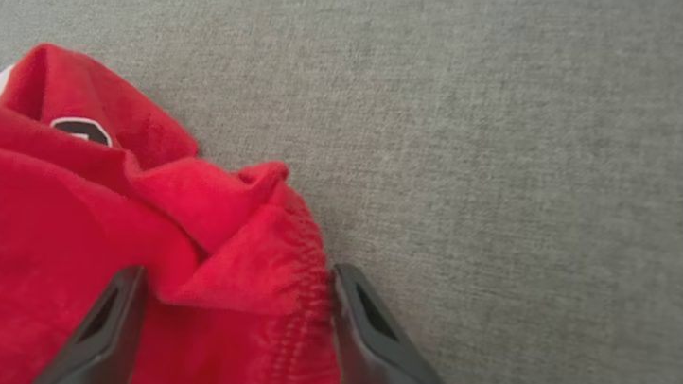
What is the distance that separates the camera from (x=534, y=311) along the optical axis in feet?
0.345

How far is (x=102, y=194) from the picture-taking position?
109 millimetres

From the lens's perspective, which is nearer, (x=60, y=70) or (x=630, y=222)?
(x=630, y=222)

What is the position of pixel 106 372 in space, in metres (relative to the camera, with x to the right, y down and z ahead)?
(-0.041, 0.031, 0.072)

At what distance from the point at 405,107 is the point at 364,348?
0.075 meters

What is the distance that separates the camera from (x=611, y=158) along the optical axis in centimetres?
11.4

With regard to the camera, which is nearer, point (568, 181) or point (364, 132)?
point (568, 181)

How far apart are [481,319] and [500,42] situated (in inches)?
2.88

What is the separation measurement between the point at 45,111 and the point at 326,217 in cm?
9.3

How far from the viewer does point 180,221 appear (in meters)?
0.110

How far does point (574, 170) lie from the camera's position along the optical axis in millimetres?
116

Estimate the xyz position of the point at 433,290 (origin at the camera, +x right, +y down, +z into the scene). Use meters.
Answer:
(0.022, 0.024, 0.113)

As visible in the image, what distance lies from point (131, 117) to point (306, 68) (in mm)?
58

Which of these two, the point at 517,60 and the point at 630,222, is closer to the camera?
the point at 630,222

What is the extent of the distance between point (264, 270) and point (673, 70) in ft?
0.331

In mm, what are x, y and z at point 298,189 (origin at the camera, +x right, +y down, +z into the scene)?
(-12, -1, 135)

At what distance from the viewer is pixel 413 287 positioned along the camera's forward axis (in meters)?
0.114

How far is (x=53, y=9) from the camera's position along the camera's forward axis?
0.736 ft

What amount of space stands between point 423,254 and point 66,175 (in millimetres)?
91

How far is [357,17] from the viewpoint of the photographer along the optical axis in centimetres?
15.5

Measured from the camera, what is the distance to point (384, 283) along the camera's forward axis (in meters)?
0.117
